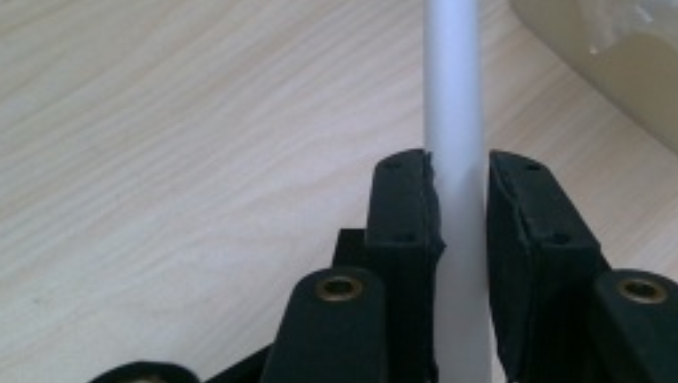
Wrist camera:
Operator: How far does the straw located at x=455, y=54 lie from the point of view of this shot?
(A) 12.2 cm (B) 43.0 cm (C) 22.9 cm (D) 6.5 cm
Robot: (A) 12.2 cm
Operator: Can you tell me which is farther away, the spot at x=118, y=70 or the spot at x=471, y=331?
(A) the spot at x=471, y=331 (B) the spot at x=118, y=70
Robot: (B) the spot at x=118, y=70
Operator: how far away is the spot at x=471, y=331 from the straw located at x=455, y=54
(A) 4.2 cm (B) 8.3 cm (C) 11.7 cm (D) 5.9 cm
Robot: (D) 5.9 cm
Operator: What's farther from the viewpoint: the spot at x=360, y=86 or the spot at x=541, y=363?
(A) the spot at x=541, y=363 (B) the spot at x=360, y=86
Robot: (B) the spot at x=360, y=86
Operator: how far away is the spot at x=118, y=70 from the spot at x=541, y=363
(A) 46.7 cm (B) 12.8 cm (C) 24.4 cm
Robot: (C) 24.4 cm
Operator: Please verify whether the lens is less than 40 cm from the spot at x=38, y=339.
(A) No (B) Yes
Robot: (B) Yes
